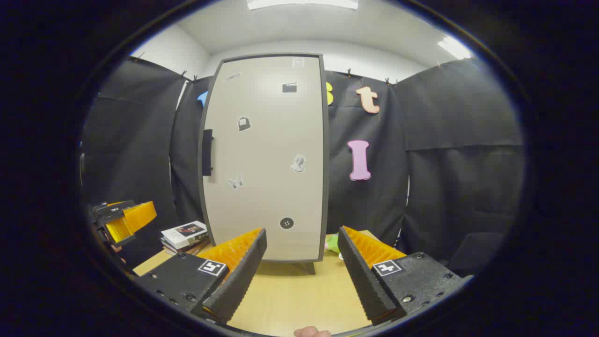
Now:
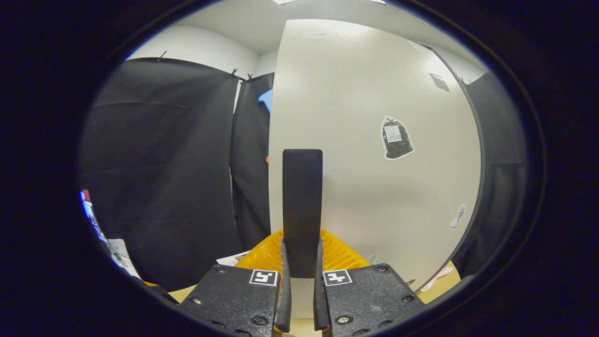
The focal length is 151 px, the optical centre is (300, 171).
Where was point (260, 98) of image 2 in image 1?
[199, 97]
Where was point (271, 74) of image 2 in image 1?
[212, 78]
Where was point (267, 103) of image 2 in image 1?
[203, 102]
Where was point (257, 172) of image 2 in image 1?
[190, 160]
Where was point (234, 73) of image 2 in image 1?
[183, 74]
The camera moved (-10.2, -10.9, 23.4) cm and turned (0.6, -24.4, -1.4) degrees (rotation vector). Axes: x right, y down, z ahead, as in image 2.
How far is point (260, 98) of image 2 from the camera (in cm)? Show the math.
In image 1: (199, 97)
Lens distortion: too large to triangulate
Depth by eye ≈ 91.0 cm
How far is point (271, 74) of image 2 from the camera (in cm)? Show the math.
In image 1: (212, 78)
Lens distortion: too large to triangulate
Depth by eye ≈ 89.9 cm
